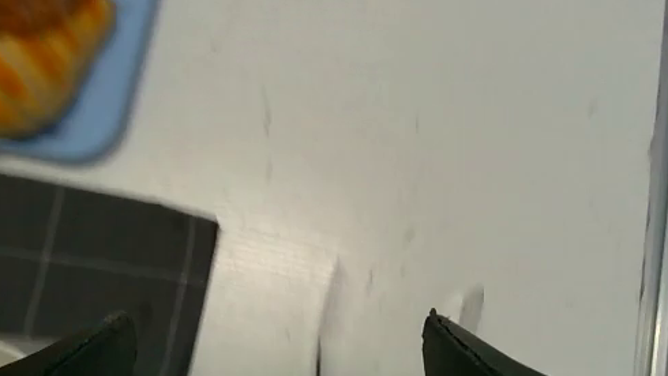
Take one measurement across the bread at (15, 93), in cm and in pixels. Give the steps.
Physical size ~ 5.9 cm
Edges: (1, 36), (25, 133)
Size in the image = sqrt((25 - 1)**2 + (133 - 36)**2) = 100 px
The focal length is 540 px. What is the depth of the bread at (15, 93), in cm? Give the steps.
Depth = focal length * physical size / size in the image = 540 * 5.9 / 100 = 31.9 cm
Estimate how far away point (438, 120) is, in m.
0.38
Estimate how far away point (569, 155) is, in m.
0.38
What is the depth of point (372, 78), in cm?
37.9
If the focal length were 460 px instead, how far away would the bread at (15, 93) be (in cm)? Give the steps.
Depth = focal length * physical size / size in the image = 460 * 5.9 / 100 = 27.1 cm
